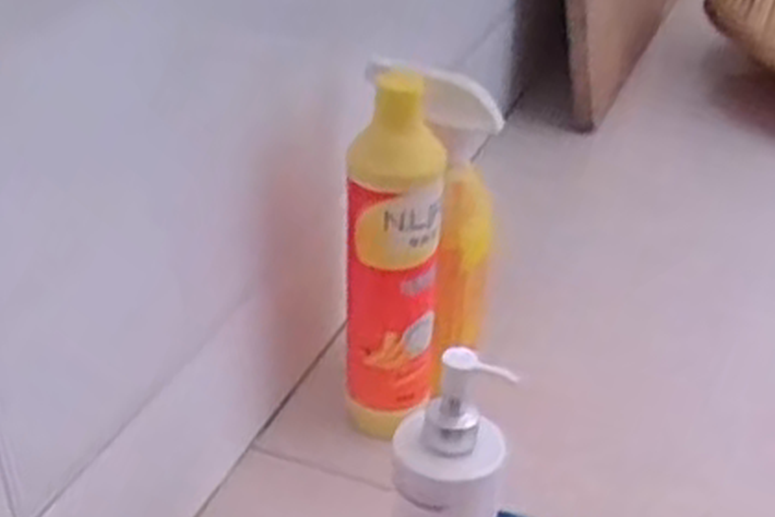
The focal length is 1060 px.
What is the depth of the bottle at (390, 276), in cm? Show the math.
Edge pixels: (390, 69), (387, 439)
Physical size ~ 23.3 cm
Size in pixels = sqrt((390 - 387)**2 + (439 - 69)**2) = 370 px
Depth = focal length * physical size / size in pixels = 1060 * 23.3 / 370 = 66.8 cm
